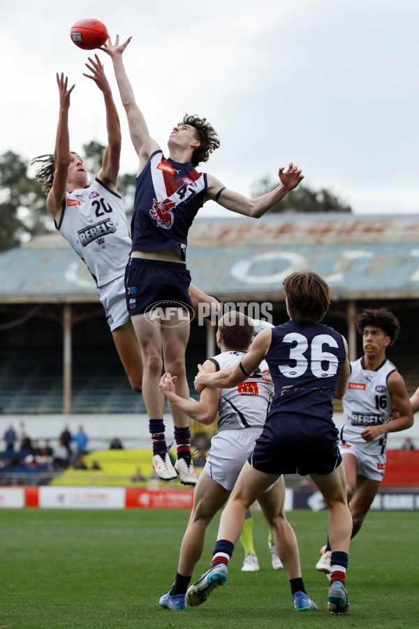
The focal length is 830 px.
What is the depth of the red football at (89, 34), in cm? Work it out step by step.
Endpoints: (70, 35), (109, 35)
True span ≈ 35.4 cm
Apparent span = 109 − 70 = 39 px
Distance = focal length × true span / apparent span = 830 × 35.4 / 39 = 753.4 cm
